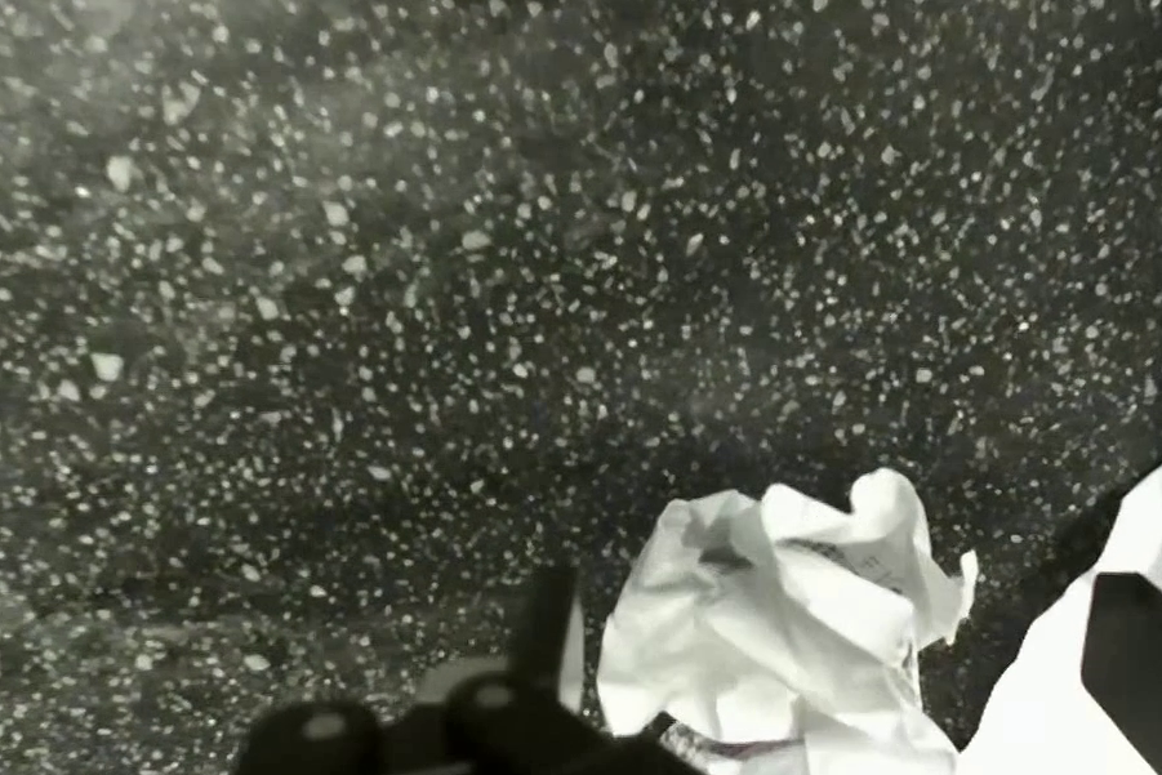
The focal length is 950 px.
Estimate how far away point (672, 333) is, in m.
0.182
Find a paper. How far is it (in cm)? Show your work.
Pixel: (787, 601)
Edge pixels: (609, 619), (915, 654)
Size in the image = sqrt((915 - 609)^2 + (654 - 619)^2) = 308 px
True size ≈ 6.2 cm
Depth = focal length * true size / size in the image = 950 * 6.2 / 308 = 19.1 cm
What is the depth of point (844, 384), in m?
0.192
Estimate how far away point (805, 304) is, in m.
0.182
